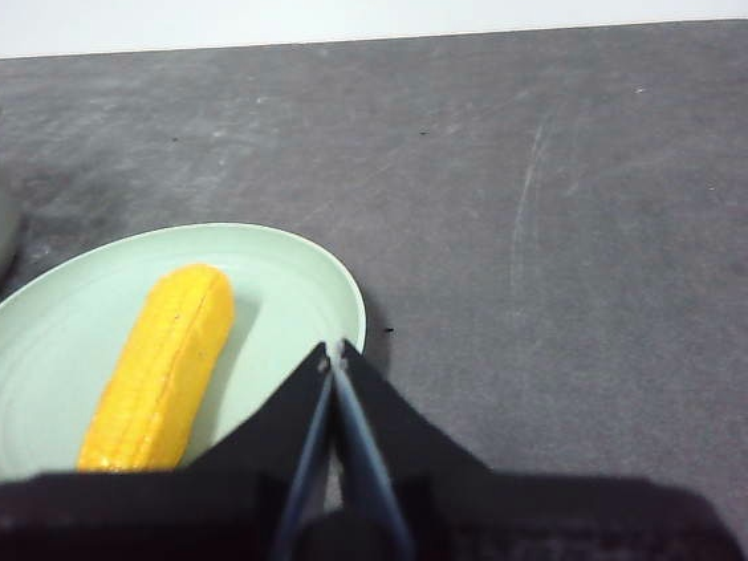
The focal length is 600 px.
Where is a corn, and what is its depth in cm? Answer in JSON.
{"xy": [139, 429], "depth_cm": 22.9}
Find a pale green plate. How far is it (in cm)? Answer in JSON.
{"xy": [19, 389], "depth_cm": 29.6}
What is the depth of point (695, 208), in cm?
37.4
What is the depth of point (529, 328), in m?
0.30
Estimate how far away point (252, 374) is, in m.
0.29
